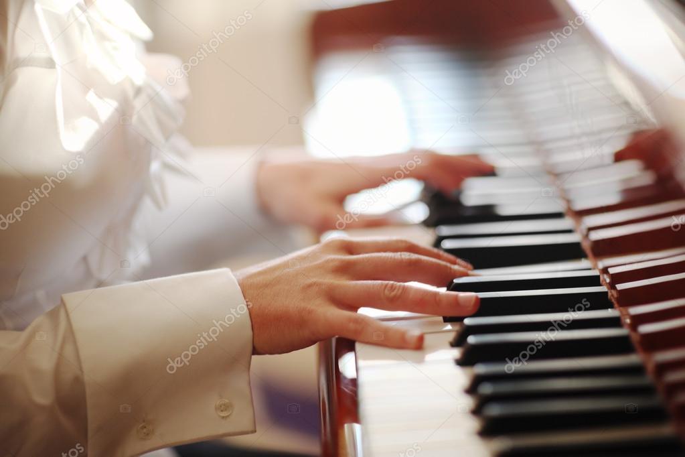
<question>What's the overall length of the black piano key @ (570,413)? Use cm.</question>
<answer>9.2 centimetres</answer>
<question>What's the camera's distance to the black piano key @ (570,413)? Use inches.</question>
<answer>20.3 inches</answer>
